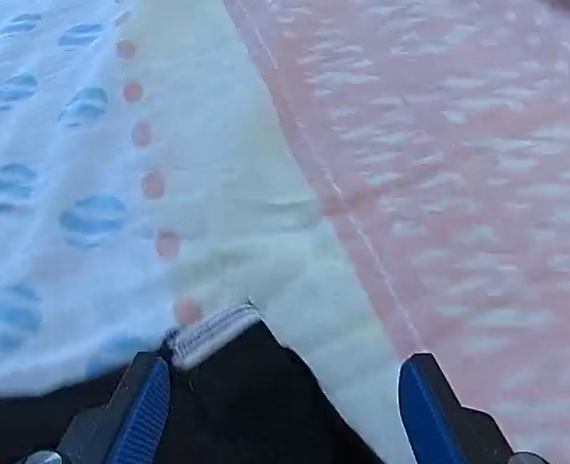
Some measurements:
* **pixel (236, 145) camera distance (millimeters):** 233
* **depth of pixel (307, 9) (millimeters):** 282
* **pixel (201, 262) depth (millimeters):** 203
